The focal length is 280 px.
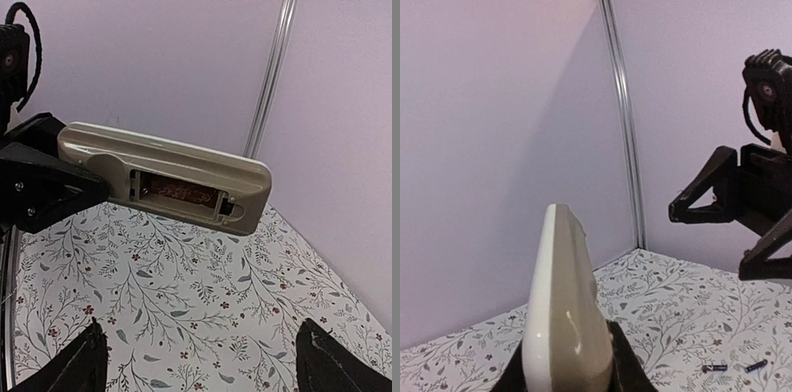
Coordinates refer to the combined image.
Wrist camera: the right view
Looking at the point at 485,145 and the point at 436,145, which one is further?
the point at 485,145

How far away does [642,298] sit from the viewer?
651mm

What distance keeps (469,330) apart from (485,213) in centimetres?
29.2

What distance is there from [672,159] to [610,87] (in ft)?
1.012

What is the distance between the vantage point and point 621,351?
7.3 cm

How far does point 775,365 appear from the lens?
357 mm

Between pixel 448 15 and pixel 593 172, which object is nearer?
pixel 448 15

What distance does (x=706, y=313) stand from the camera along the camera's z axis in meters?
0.548

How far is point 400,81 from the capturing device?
463 mm

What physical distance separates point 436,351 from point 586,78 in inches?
33.31

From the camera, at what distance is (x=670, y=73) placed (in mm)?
750

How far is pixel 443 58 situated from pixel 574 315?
669 millimetres

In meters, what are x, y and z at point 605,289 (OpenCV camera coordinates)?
(0.028, 0.250, 0.720)

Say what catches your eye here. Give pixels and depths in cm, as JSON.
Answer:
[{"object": "remote", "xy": [566, 302], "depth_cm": 6.7}]

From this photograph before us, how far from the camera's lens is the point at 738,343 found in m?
0.438

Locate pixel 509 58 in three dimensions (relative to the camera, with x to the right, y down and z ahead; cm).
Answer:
(-21.7, -35.1, 63.0)

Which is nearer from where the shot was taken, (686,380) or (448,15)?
(686,380)

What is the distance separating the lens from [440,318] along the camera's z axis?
0.549 m
